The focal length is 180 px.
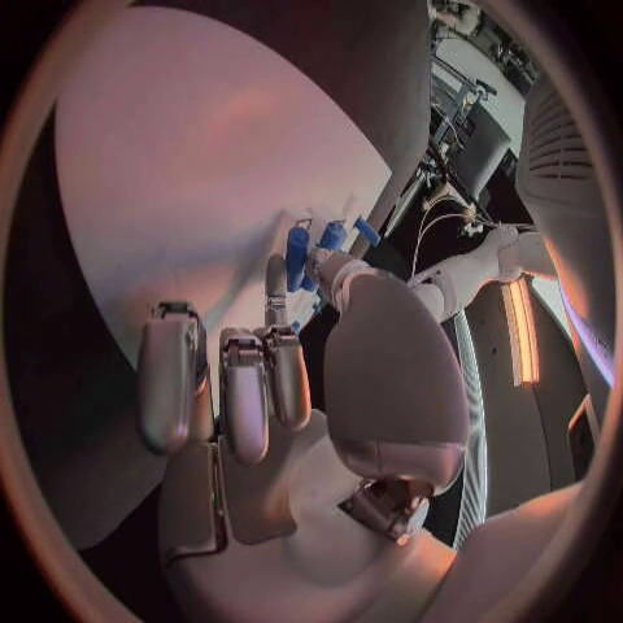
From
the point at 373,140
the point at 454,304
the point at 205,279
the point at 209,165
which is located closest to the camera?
the point at 209,165

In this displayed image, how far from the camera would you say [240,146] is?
0.06 m

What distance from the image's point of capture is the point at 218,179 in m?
0.06

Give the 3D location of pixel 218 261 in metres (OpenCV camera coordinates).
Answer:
(-0.051, -0.023, 0.093)

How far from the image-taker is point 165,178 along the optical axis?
4.4 centimetres

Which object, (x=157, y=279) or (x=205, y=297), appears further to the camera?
(x=205, y=297)

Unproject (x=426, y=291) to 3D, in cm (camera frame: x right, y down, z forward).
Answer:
(26.8, -3.6, 33.9)

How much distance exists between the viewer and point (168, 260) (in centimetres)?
6.4

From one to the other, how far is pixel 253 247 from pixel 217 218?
0.125 ft

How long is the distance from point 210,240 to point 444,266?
47.9 cm

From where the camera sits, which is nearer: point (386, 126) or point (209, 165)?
point (209, 165)

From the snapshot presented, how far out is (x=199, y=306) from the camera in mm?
99

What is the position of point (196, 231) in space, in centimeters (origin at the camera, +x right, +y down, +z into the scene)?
(-5.2, -3.0, 6.9)

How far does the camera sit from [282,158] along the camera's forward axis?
3.31 inches

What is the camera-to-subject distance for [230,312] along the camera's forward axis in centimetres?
13.6

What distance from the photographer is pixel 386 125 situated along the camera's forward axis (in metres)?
0.14

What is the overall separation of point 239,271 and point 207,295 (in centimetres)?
2.6

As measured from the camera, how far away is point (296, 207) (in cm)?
12.3

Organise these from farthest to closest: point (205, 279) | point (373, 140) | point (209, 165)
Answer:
point (373, 140) > point (205, 279) > point (209, 165)

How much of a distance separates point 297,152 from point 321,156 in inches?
1.05

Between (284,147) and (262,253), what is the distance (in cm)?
6.3

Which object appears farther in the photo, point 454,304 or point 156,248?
point 454,304

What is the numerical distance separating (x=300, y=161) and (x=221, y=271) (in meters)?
0.07
